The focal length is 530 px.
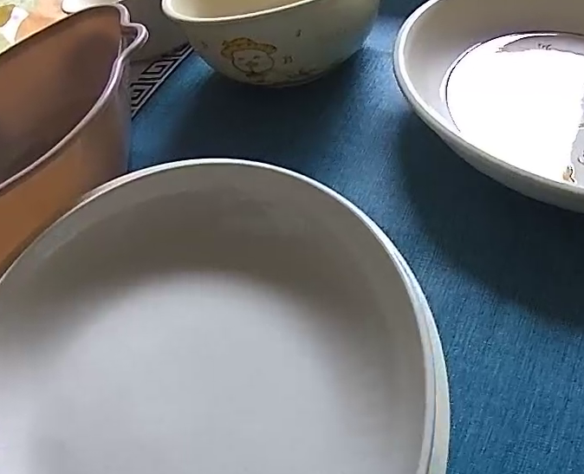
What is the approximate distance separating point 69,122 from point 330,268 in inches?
8.67

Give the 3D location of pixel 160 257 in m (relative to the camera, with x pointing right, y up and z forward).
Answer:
(-0.047, -0.006, 0.189)

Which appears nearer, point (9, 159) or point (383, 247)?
point (383, 247)

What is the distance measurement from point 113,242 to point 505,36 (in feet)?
0.709

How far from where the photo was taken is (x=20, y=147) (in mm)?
303

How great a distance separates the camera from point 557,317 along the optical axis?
0.544 ft

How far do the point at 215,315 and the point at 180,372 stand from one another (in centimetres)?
2.2

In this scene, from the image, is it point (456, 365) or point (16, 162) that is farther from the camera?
point (16, 162)

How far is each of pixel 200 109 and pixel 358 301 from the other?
171 mm

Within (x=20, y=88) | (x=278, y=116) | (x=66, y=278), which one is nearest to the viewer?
(x=66, y=278)

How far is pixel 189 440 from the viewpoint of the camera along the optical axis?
0.153 meters

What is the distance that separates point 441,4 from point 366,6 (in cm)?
4.1

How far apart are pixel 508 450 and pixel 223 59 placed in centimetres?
20.8

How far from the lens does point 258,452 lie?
14.3 cm

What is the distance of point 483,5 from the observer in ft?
0.829

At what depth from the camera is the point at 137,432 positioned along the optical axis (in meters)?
0.160

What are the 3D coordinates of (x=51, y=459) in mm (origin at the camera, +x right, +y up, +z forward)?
(-87, -71, 161)

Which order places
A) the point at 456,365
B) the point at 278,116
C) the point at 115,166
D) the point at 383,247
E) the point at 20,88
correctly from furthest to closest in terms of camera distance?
the point at 20,88
the point at 278,116
the point at 115,166
the point at 456,365
the point at 383,247

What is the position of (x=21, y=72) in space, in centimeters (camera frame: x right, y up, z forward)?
(-16.6, 10.8, 28.5)

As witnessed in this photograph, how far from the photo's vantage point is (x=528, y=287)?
0.575 ft

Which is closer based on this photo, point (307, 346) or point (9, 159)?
point (307, 346)

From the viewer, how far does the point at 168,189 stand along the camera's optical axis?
19.1 centimetres

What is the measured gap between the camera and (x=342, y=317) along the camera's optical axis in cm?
15.1
